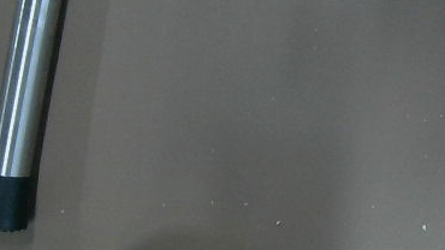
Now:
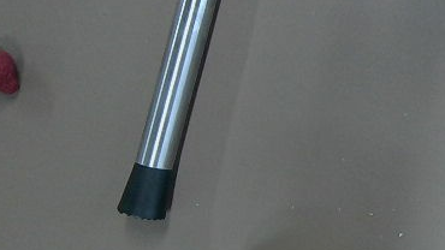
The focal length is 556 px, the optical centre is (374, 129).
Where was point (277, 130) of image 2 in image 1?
[140, 126]
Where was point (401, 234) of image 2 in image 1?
[278, 222]
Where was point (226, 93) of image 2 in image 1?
[83, 91]
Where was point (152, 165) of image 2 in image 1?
[4, 173]
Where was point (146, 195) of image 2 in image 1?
[1, 205]
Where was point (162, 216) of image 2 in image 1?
[22, 227]
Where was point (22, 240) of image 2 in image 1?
out of view
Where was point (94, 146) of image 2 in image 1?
out of view
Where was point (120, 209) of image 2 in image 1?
out of view
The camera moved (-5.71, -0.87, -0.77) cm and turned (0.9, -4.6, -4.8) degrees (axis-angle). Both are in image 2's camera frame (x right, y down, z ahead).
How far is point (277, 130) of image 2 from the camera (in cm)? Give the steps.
Same point in image 1: (140, 126)
Lens distortion: small
Corrected for the turn = (140, 126) rotated by (-0.9, 4.6, 4.8) degrees = (192, 118)
Parallax in x = 192 - 277 = -85 px
Pixels from centre = 192 - 374 = -182 px
Depth = (focal length * move right - pixels from centre * move ahead) / parallax = (556 * (-5.71) - (-182) * (-0.77)) / (-85) = (-3174.76 - 140.14) / (-85) = -3314.9 / (-85) = 39.0 cm
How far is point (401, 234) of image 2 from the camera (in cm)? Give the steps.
Same point in image 1: (278, 222)
Lens distortion: small
Corrected for the turn = (278, 222) rotated by (-0.9, 4.6, 4.8) degrees = (315, 223)
Parallax in x = 315 - 401 = -86 px
Pixels from centre = 315 - 374 = -59 px
Depth = (focal length * move right - pixels from centre * move ahead) / parallax = (556 * (-5.71) - (-59) * (-0.77)) / (-86) = (-3174.76 - 45.43) / (-86) = -3220.19 / (-86) = 37.4 cm
